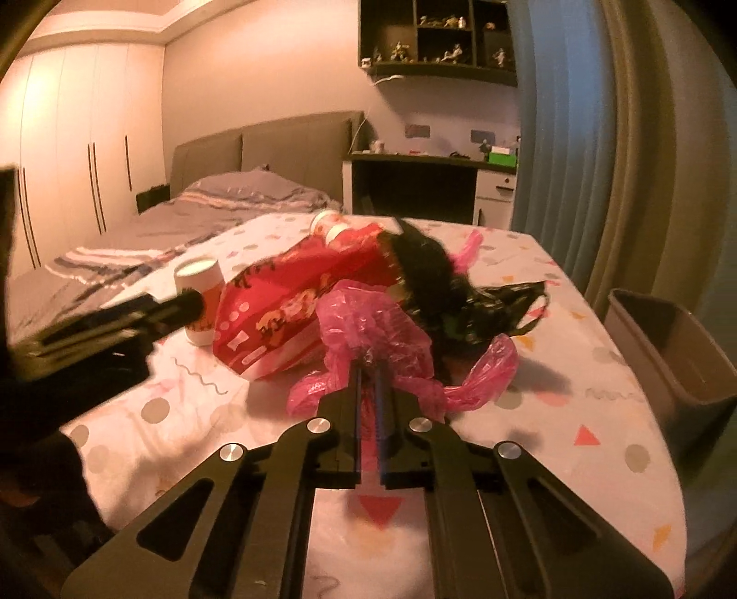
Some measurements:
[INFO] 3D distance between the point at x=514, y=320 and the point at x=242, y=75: 2.63 m
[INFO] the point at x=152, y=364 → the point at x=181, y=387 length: 0.06 m
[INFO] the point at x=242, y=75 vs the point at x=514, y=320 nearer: The point at x=514, y=320
